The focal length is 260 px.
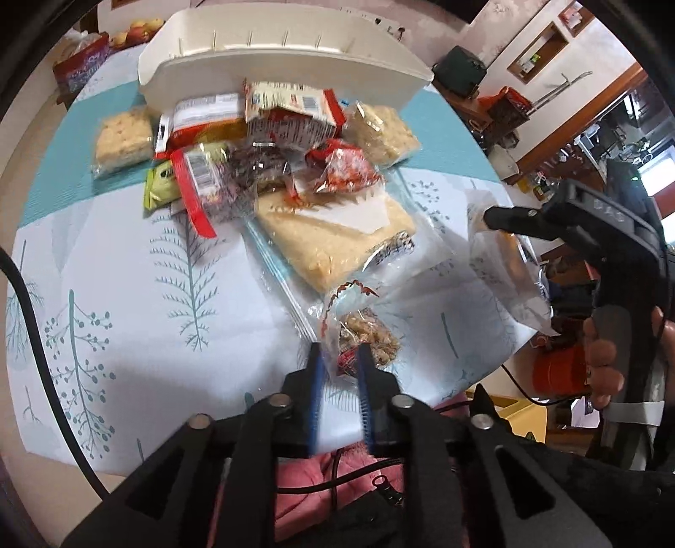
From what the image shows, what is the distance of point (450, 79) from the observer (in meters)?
1.077

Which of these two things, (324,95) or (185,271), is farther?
(324,95)

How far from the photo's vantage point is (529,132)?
1.314m

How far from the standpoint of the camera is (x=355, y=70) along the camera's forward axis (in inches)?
8.17

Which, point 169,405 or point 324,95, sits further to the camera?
point 324,95

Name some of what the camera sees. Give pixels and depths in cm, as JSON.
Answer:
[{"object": "small nut-snack packet", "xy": [363, 329], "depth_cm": 17.8}]

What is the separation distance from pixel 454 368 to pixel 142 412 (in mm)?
273

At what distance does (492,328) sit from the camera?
25.2cm

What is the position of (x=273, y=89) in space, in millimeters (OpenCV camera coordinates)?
(-58, -185, 189)

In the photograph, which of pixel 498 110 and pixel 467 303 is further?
pixel 498 110

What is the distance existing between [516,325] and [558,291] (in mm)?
86

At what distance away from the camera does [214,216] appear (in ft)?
0.615

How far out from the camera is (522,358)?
118.5 centimetres

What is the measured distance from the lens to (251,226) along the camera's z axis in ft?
0.659

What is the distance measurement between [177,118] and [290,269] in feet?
0.615

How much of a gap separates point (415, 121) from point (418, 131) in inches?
1.05

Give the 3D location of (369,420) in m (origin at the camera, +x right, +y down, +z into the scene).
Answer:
(0.011, 0.044, 0.076)

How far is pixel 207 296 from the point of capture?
17.9cm
